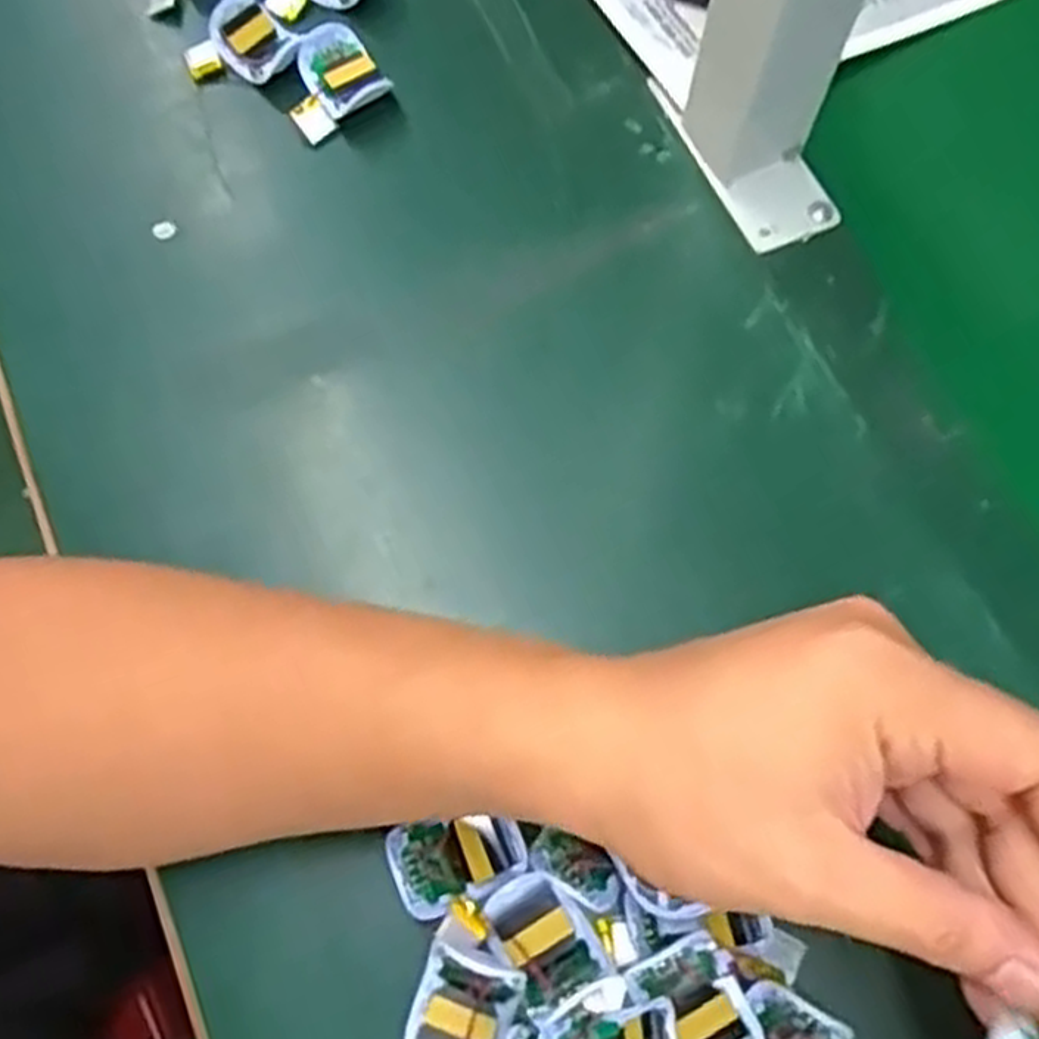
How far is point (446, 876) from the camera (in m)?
0.340
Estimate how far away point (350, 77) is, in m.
0.461
